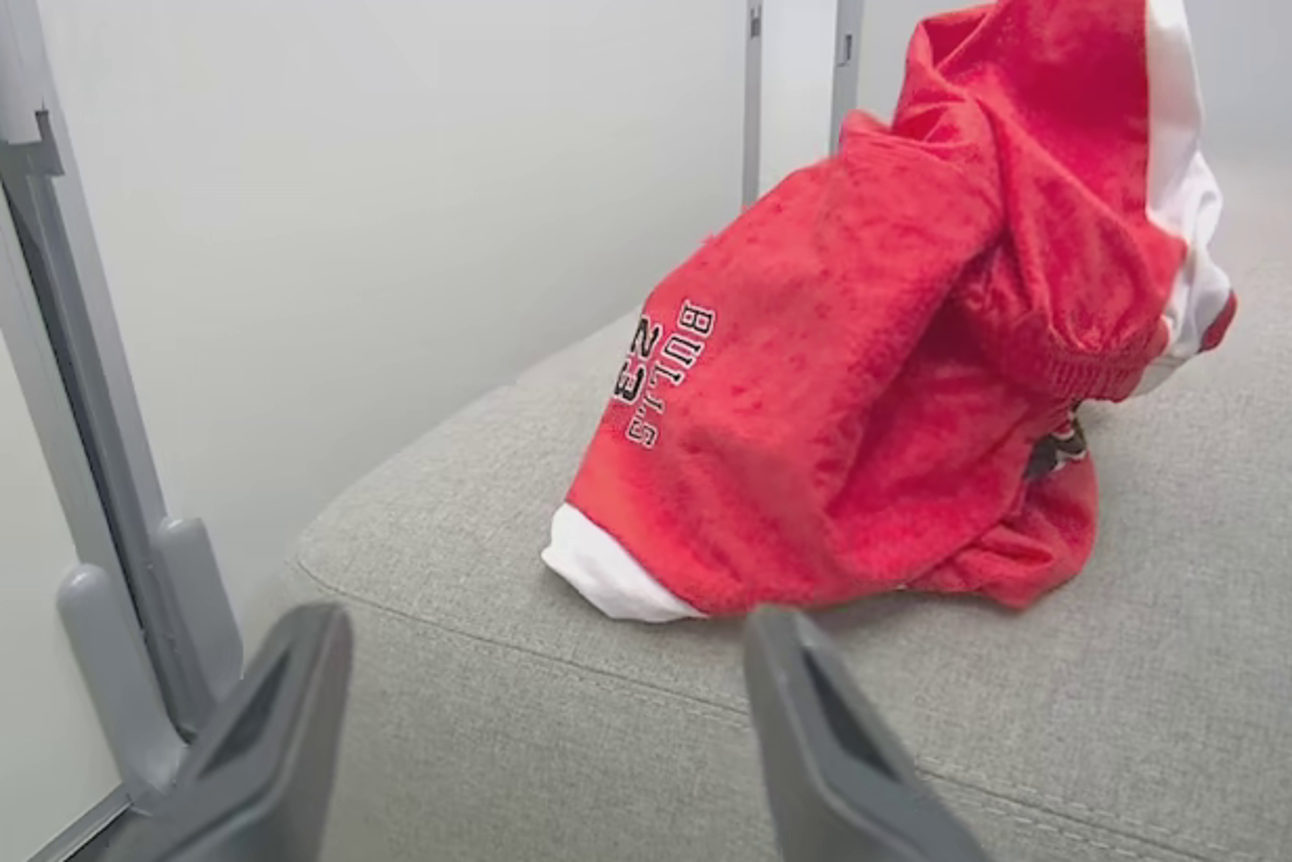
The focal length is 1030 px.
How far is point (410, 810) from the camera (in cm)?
40.3
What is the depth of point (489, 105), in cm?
91.6
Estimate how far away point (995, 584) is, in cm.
32.5
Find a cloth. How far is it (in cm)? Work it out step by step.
Position in the image: (965, 277)
Endpoints: (678, 618), (1199, 97)
Size in pixels = √((1199 − 678)² + (618 − 97)²) = 737 px
Actual size ≈ 23.7 cm
Distance = focal length × actual size ÷ size in pixels = 1030 × 23.7 ÷ 737 = 33.1 cm
